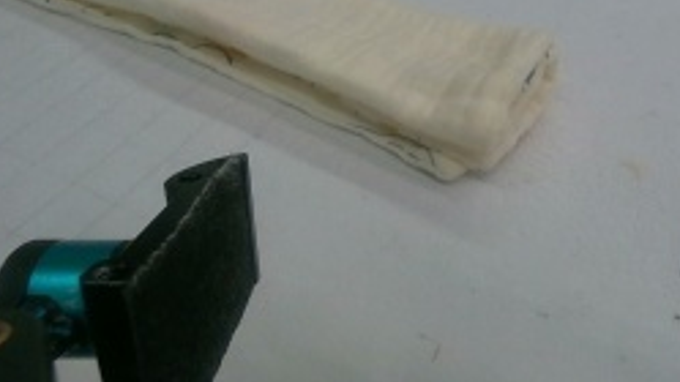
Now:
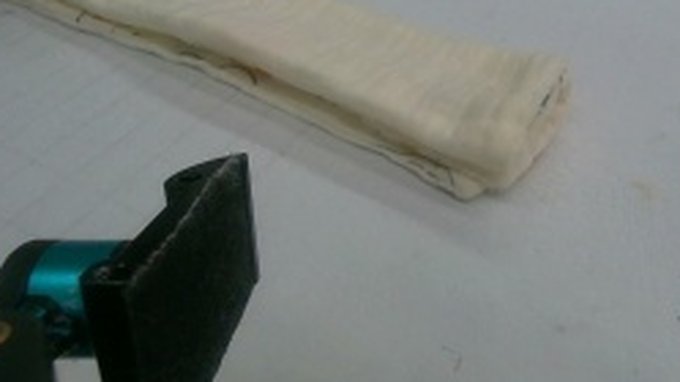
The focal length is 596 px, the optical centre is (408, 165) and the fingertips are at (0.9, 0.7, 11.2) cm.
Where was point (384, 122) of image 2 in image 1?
[361, 102]
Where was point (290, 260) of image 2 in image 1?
[264, 246]
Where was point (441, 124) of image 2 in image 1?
[420, 102]
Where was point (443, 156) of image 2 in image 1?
[424, 137]
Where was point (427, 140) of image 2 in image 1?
[406, 120]
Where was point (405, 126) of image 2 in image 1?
[383, 106]
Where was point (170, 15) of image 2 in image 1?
out of view
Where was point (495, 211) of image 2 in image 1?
[478, 193]
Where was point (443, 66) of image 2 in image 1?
[425, 43]
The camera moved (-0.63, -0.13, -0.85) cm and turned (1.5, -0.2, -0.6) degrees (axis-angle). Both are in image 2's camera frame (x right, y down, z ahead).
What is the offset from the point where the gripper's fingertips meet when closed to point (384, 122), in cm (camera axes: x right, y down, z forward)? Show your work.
In image 1: (361, 102)
Lens distortion: small
Corrected for the turn = (361, 102) rotated by (-1.5, 0.2, 0.6) degrees = (364, 117)
Parallax in x = 364 - 384 = -20 px
Pixels from centre = 364 - 408 = -44 px
Depth = (focal length * move right - pixels from centre * move ahead) / parallax = (596 * (-0.63) - (-44) * (-0.85)) / (-20) = (-375.48 - 37.4) / (-20) = -412.88 / (-20) = 20.6 cm
Right of the camera = (x - centre x) * depth / focal length = (384 - 408) * 20.6 / 596 = -0.8 cm
Down from the camera = (y - centre y) * depth / focal length = (122 - 165) * 20.6 / 596 = -1.5 cm
From the fingertips = (right, down, depth) - fingertips = (-0.8, -1.5, 20.6) - (0.9, 0.7, 11.2) = (-1.7, -2.2, 9.4) cm
Between the fingers? no
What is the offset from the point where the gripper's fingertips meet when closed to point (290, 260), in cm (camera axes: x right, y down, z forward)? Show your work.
In image 1: (264, 246)
Lens distortion: small
Corrected for the turn = (264, 246) rotated by (-1.5, 0.2, 0.6) degrees = (265, 260)
Parallax in x = 265 - 290 = -25 px
Pixels from centre = 265 - 408 = -143 px
Depth = (focal length * move right - pixels from centre * move ahead) / parallax = (596 * (-0.63) - (-143) * (-0.85)) / (-25) = (-375.48 - 121.55) / (-25) = -497.03 / (-25) = 19.9 cm
Right of the camera = (x - centre x) * depth / focal length = (290 - 408) * 19.9 / 596 = -3.9 cm
Down from the camera = (y - centre y) * depth / focal length = (260 - 165) * 19.9 / 596 = 3.2 cm
From the fingertips = (right, down, depth) - fingertips = (-3.9, 3.2, 19.9) - (0.9, 0.7, 11.2) = (-4.8, 2.5, 8.7) cm
Between the fingers? no
